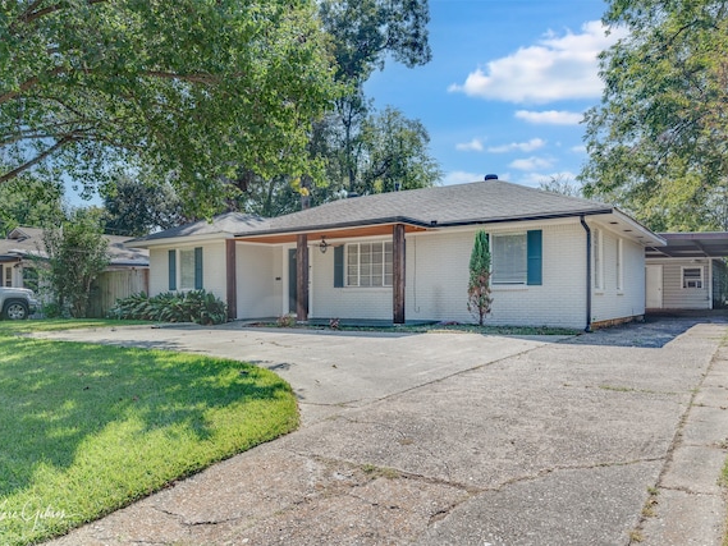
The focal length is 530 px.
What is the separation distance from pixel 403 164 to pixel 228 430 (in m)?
27.8

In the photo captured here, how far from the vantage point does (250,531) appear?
2.72 meters

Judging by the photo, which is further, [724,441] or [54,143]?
[54,143]

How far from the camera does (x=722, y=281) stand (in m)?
26.3

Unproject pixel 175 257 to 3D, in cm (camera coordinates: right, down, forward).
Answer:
(-639, -52, 1799)

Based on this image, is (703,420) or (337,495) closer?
(337,495)

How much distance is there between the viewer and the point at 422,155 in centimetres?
3175

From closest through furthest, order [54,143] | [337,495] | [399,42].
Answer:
[337,495]
[54,143]
[399,42]

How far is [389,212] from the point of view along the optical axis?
14.9m

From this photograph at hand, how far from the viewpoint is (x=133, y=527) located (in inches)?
110

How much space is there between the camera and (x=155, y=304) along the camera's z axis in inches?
649

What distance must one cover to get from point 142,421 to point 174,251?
14.6 metres

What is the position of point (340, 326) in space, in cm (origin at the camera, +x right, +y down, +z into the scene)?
(-58, 135, 1332)

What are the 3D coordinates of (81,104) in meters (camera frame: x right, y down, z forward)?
(-5.57, -3.33, 10.44)

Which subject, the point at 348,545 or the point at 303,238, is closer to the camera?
the point at 348,545

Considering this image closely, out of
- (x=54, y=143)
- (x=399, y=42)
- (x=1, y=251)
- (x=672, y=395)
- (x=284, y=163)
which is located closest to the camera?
(x=672, y=395)

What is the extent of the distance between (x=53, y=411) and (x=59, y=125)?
8216 millimetres

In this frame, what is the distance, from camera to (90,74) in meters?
7.47

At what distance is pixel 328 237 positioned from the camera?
51.1 ft

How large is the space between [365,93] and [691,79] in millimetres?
18391

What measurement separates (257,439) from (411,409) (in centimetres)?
153

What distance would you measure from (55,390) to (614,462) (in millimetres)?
5168

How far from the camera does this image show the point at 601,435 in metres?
4.14
